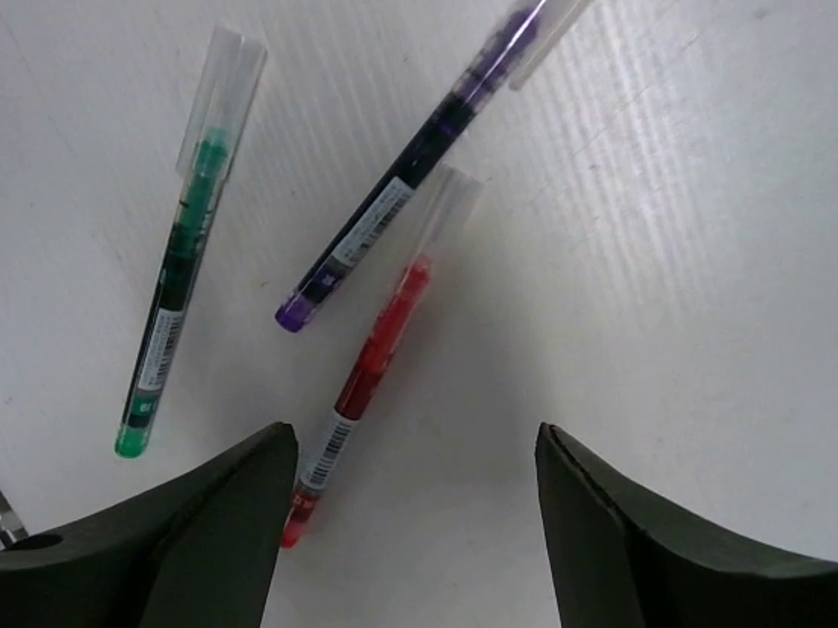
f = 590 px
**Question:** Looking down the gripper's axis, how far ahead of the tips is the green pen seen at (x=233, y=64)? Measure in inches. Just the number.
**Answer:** 4

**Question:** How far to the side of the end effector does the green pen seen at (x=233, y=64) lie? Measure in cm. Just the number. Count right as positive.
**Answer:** -5

